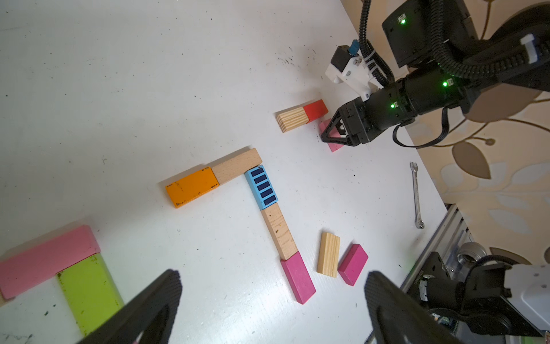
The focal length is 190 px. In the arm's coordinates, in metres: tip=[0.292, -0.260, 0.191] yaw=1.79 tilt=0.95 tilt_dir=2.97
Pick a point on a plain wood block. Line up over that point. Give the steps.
Plain wood block: at (272, 214)
Spot straight below the gripper: (210, 264)
Error right in the image ≈ 0.077 m
Error up in the image ≈ 0.062 m
Image right, in the arm's axes = (cos(yaw), sin(yaw)) = (cos(1.79), sin(1.79)) = (-0.217, 0.976)
Image up, in the arm's axes = (-sin(yaw), cos(yaw)) = (-0.976, -0.217)
Move = error right * image right + error up * image up = 0.077 * (-0.217, 0.976) + 0.062 * (-0.976, -0.217) = (-0.077, 0.062) m
New position = tip + move = (0.292, -0.260) + (-0.077, 0.062) = (0.215, -0.198) m
Length of the move = sqrt((-0.077)^2 + 0.062^2) = 0.099 m
Lined up already (within 0.02 m)? 0.099 >= 0.02, so no
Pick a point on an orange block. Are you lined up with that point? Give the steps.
Orange block: at (184, 190)
Spot straight below the gripper: (210, 264)
Error right in the image ≈ -0.043 m
Error up in the image ≈ 0.079 m
Image right, in the arm's axes = (cos(yaw), sin(yaw)) = (cos(1.79), sin(1.79)) = (-0.217, 0.976)
Image up, in the arm's axes = (-sin(yaw), cos(yaw)) = (-0.976, -0.217)
Move = error right * image right + error up * image up = -0.043 * (-0.217, 0.976) + 0.079 * (-0.976, -0.217) = (-0.068, -0.059) m
New position = tip + move = (0.292, -0.260) + (-0.068, -0.059) = (0.224, -0.319) m
Length of the move = sqrt((-0.068)^2 + (-0.059)^2) = 0.090 m
Lined up (within 0.02 m)? 0.090 >= 0.02, so no
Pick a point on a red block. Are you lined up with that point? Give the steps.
Red block: at (316, 110)
Spot straight below the gripper: (210, 264)
Error right in the image ≈ 0.168 m
Error up in the image ≈ 0.258 m
Image right, in the arm's axes = (cos(yaw), sin(yaw)) = (cos(1.79), sin(1.79)) = (-0.217, 0.976)
Image up, in the arm's axes = (-sin(yaw), cos(yaw)) = (-0.976, -0.217)
Move = error right * image right + error up * image up = 0.168 * (-0.217, 0.976) + 0.258 * (-0.976, -0.217) = (-0.288, 0.108) m
New position = tip + move = (0.292, -0.260) + (-0.288, 0.108) = (0.004, -0.152) m
Length of the move = sqrt((-0.288)^2 + 0.108^2) = 0.308 m
Lined up (within 0.02 m)? 0.308 >= 0.02, so no
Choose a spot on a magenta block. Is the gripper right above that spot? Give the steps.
Magenta block: at (350, 269)
Spot straight below the gripper: (210, 264)
Error right in the image ≈ 0.223 m
Error up in the image ≈ -0.012 m
Image right, in the arm's axes = (cos(yaw), sin(yaw)) = (cos(1.79), sin(1.79)) = (-0.217, 0.976)
Image up, in the arm's axes = (-sin(yaw), cos(yaw)) = (-0.976, -0.217)
Move = error right * image right + error up * image up = 0.223 * (-0.217, 0.976) + (-0.012) * (-0.976, -0.217) = (-0.037, 0.220) m
New position = tip + move = (0.292, -0.260) + (-0.037, 0.220) = (0.255, -0.040) m
Length of the move = sqrt((-0.037)^2 + 0.220^2) = 0.223 m
Lined up (within 0.02 m)? 0.223 >= 0.02, so no
